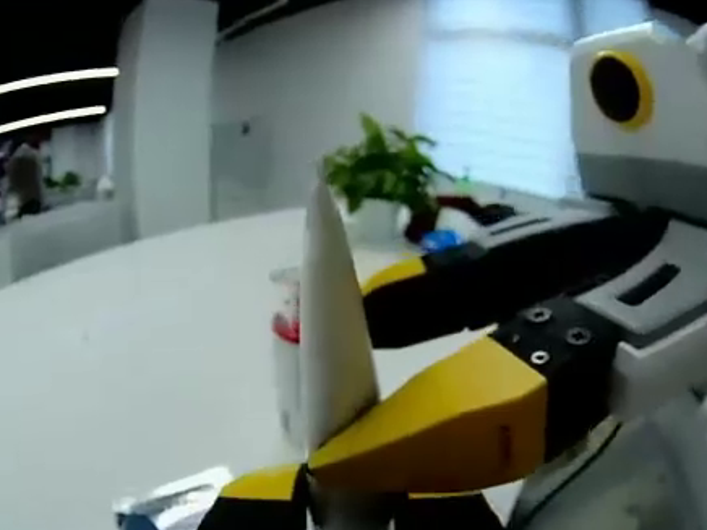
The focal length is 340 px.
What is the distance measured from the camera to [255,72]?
111.36 inches

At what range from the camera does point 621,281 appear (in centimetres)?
6.8

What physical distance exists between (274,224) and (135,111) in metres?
1.899

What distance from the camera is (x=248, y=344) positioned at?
45.9 centimetres

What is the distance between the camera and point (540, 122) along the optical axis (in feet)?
5.982

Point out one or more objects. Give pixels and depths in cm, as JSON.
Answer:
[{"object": "table", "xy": [62, 407], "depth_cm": 27.7}, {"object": "foil packet", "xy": [169, 503], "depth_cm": 20.3}, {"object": "tube", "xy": [334, 324], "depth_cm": 7.6}, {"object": "potted plant", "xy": [383, 170], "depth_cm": 99.7}]

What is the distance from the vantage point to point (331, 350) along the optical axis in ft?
0.246

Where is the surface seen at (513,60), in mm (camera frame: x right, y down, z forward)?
(1035, -1376, 1788)

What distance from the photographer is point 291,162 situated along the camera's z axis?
9.389 feet

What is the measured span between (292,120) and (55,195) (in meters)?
2.844

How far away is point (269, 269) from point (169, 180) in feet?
7.538

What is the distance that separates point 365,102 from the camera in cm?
239.5

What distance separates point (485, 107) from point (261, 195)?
6.845 ft

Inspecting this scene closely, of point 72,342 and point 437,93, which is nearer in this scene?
point 72,342

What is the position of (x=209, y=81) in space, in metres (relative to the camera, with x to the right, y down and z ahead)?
(-1.175, -1.612, 2.457)

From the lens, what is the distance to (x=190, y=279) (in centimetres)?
68.0

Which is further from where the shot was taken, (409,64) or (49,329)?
(409,64)

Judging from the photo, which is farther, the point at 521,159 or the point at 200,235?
the point at 521,159
